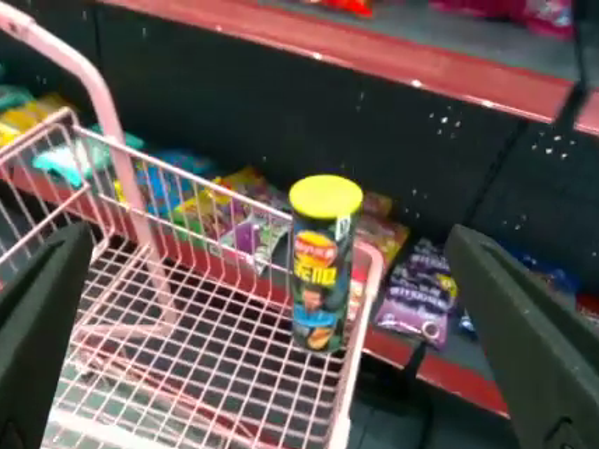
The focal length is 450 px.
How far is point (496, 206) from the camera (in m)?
0.804
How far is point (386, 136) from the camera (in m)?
0.817
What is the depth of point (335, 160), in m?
0.891
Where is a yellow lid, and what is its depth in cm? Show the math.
Location: (326, 196)
Edge pixels: (289, 197), (361, 197)
Apparent size = 361 - 289 = 72 px
Real size: about 7.0 cm
Distance = focal length * real size / apparent size = 450 * 7.0 / 72 = 43.8 cm
